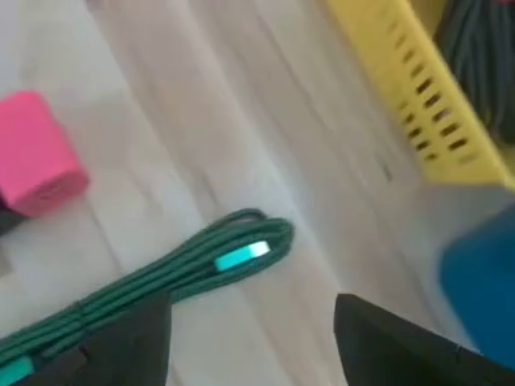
Q1. From the camera's perspective on the wrist, up or down to point at the red-pink block?
A1. Up.

Q2. Sideways adjustment for the yellow basket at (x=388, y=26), in centimeters?
A2. It's 6.5 centimetres right.

Q3. What is the forward (approach-axis) distance from the jaw tips to the red-pink block, in centimeters?
A3. Looks like 7.3 centimetres.

Q4. How far left or right of the fingertips is the red-pink block, in centimeters?
A4. 8.9 centimetres left to line up with the red-pink block.

Q5. How far above or below the gripper's pointing line does the yellow basket sit in the in-hand camera, in centimeters?
A5. You need 7.7 centimetres up.

Q6. Where along the depth axis is the yellow basket, counting from the camera, in centimeters?
A6. It's 18.3 centimetres away.

